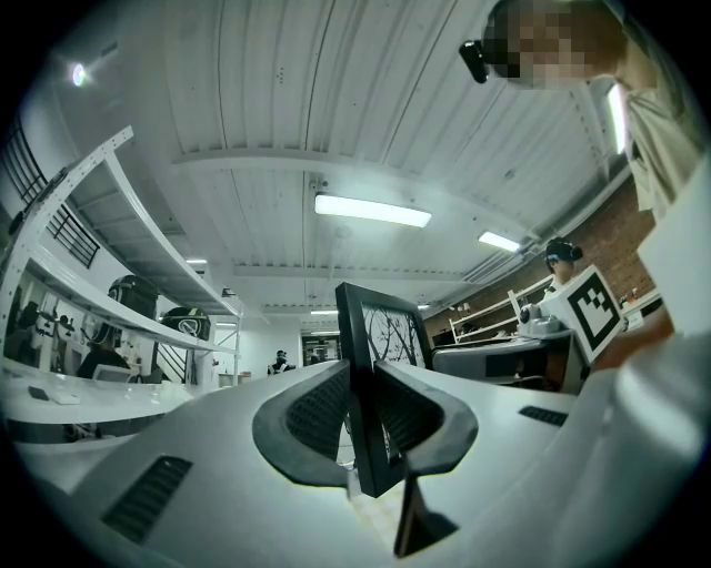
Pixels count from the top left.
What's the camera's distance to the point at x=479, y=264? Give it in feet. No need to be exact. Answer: 12
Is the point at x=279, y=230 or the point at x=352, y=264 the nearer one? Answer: point at x=279, y=230
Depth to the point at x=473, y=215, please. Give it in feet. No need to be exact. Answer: 7
